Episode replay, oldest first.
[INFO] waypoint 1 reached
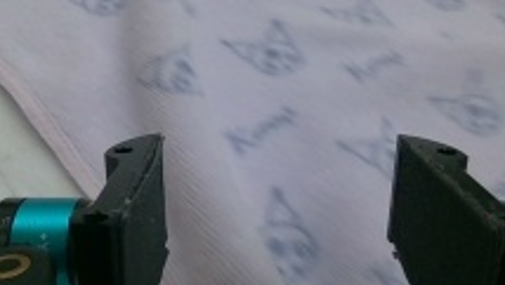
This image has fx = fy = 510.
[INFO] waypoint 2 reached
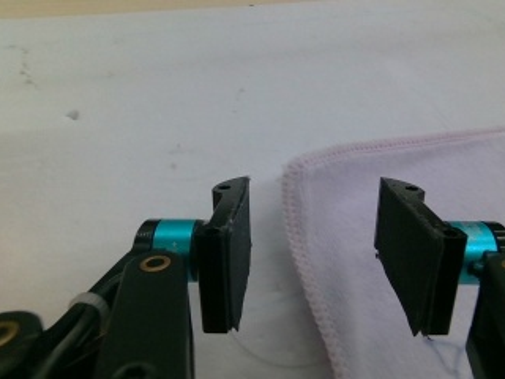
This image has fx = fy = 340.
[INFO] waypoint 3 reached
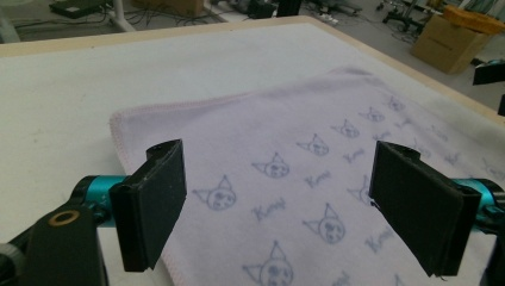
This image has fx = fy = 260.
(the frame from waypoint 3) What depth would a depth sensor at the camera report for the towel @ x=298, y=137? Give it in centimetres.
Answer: Roughly 25.0 cm
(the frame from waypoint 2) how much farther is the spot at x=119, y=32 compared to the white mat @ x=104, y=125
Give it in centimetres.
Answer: Roughly 4.7 cm
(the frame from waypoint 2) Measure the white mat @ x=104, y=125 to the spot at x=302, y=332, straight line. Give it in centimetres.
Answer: Roughly 12.9 cm
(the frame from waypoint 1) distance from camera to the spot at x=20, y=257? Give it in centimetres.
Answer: Roughly 6.6 cm
